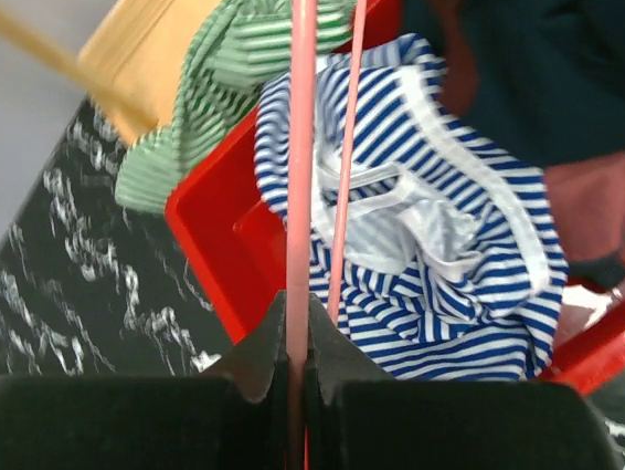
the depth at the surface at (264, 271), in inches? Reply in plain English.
The range from the camera to the surface at (264, 271) is 15.5 inches.
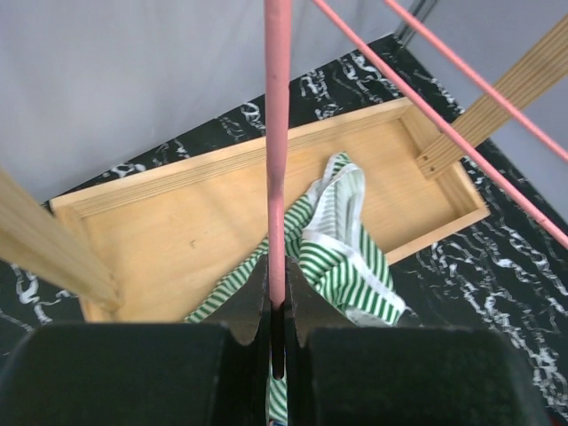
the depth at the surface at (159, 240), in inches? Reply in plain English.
The range from the camera to the surface at (159, 240) is 18.1 inches.
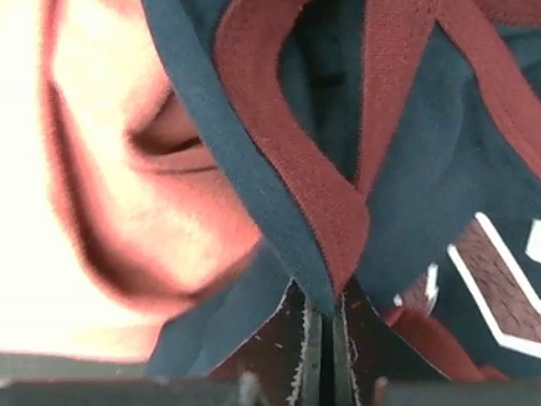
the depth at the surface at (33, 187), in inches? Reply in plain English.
The range from the camera to the surface at (33, 187) is 6.1 inches.
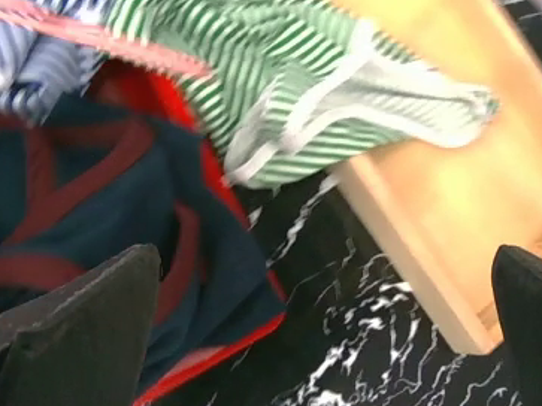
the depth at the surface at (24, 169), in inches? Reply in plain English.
The range from the camera to the surface at (24, 169) is 14.4 inches.
